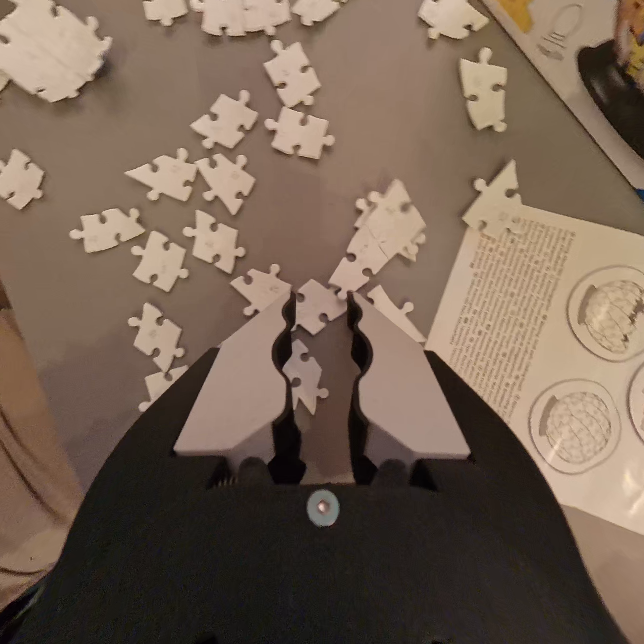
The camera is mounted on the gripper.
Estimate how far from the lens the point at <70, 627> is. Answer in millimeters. 37 mm
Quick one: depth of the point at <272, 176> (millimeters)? 165 mm
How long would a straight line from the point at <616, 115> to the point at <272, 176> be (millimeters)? 182 mm
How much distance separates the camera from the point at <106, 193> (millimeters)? 172 mm
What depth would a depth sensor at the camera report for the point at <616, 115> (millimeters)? 136 mm
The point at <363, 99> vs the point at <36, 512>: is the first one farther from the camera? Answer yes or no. no
